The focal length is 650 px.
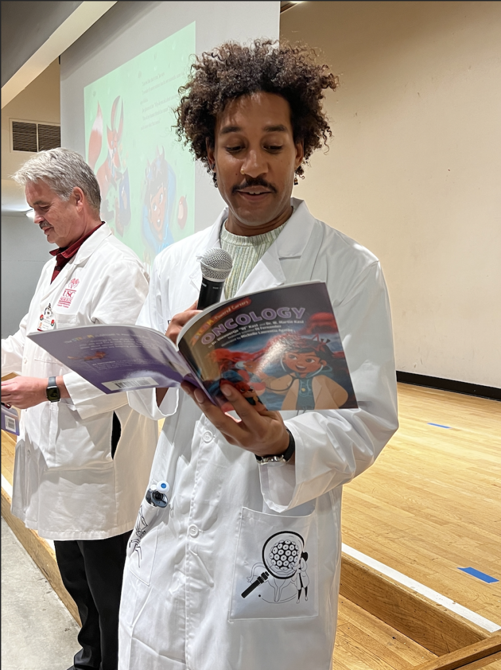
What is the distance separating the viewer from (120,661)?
1248 mm

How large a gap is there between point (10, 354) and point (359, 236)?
5495 millimetres

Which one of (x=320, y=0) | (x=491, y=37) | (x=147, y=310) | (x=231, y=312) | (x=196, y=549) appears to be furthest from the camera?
(x=320, y=0)

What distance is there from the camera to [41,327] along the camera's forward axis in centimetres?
198

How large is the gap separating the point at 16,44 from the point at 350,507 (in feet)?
13.8

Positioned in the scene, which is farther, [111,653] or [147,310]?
[111,653]

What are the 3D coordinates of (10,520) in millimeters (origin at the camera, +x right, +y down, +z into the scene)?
(-1410, 1089, 3799)

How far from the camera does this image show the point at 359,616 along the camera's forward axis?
217 cm

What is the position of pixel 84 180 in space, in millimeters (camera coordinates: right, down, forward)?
(-519, -481, 2021)

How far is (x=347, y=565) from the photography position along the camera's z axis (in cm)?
226

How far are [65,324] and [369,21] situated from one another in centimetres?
604

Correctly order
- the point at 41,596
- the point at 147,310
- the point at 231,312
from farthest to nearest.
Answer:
1. the point at 41,596
2. the point at 147,310
3. the point at 231,312

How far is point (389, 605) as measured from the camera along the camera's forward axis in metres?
2.09

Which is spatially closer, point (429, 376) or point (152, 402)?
point (152, 402)

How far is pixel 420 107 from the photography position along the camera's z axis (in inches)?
247

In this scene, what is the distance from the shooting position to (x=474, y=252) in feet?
19.3

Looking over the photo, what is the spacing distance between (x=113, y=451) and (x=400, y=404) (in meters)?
3.94

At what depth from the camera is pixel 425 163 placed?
6.28 meters

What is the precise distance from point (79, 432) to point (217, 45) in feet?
5.35

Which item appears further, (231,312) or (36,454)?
(36,454)

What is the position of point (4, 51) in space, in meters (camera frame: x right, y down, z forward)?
(-1.74, -2.01, 4.58)

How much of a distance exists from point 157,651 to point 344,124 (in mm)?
6764

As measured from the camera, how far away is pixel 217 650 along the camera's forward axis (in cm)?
108
